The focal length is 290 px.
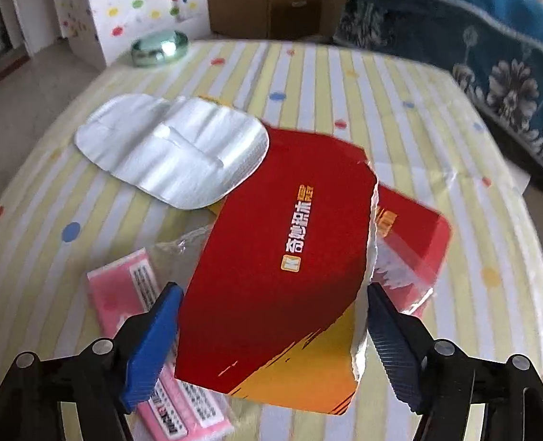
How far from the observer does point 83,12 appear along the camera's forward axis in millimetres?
889

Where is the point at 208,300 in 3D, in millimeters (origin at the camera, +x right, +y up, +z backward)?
(-25, -32, -112)

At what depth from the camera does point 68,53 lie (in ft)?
4.85

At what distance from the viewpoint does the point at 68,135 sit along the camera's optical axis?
213 mm

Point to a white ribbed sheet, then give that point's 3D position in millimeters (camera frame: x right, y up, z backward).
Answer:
(174, 155), at (-59, 39, -169)

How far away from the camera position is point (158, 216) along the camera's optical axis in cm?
16.1

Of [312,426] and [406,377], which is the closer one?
[406,377]

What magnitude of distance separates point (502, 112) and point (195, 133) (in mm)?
461

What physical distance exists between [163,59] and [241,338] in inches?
11.81

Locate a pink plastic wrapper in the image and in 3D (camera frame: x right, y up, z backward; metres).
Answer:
(117,299), at (-0.076, -0.039, -0.128)

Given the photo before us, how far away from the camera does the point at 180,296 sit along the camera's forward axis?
0.11m

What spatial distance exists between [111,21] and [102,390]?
56.37 inches

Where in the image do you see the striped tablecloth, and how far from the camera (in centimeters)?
[436,127], 21.8 centimeters

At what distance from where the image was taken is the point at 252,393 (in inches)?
3.74

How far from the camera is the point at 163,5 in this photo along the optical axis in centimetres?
105.6

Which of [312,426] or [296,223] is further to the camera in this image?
[296,223]

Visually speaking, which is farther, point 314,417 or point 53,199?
point 53,199

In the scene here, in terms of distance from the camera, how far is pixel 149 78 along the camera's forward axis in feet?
0.86

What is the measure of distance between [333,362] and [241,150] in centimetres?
12.5

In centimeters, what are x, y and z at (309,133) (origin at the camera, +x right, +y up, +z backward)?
(2.4, 5.5, -18.1)
